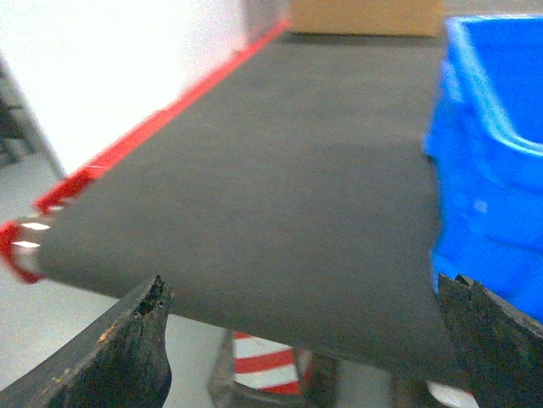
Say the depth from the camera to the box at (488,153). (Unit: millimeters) 223
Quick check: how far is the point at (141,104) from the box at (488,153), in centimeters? 63
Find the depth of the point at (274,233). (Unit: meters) 0.41
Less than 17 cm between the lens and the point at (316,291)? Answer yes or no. no
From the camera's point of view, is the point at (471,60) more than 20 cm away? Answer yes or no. yes
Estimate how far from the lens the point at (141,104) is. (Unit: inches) 26
